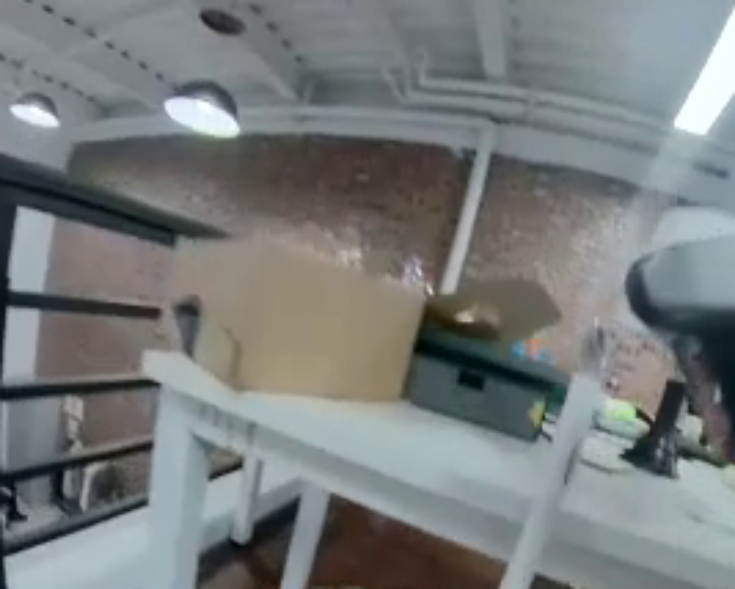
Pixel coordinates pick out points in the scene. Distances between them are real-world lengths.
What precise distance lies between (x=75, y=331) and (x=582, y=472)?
6035 millimetres

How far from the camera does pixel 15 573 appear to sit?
596 mm

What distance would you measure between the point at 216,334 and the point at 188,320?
0.210ft

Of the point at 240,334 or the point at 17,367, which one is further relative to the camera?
the point at 17,367

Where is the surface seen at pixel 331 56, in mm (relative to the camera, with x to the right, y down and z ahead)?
(-284, -2140, 3620)

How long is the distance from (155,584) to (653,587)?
1.823 ft

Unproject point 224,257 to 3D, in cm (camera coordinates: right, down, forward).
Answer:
(-14.3, -4.1, 41.0)

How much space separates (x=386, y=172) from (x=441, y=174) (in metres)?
0.47

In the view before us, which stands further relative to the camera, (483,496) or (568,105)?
(568,105)

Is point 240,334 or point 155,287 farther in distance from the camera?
point 155,287

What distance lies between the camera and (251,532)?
1305 mm

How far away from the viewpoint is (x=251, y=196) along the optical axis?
4.06m

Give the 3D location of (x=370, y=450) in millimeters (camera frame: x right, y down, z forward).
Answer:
(3, 122, 312)

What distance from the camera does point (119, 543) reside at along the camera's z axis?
85.5 cm

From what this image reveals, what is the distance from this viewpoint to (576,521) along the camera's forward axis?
0.26 m

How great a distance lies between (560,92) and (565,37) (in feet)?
2.22

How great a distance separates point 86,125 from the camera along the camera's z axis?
505.7cm

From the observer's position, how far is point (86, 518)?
0.77m

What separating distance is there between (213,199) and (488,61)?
287.4 cm

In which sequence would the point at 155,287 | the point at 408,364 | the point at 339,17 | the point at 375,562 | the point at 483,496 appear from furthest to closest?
the point at 155,287
the point at 339,17
the point at 375,562
the point at 408,364
the point at 483,496

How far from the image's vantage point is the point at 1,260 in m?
0.57

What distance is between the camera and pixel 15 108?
3.42m

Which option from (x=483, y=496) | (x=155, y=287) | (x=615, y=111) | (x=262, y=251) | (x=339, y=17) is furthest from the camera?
(x=155, y=287)
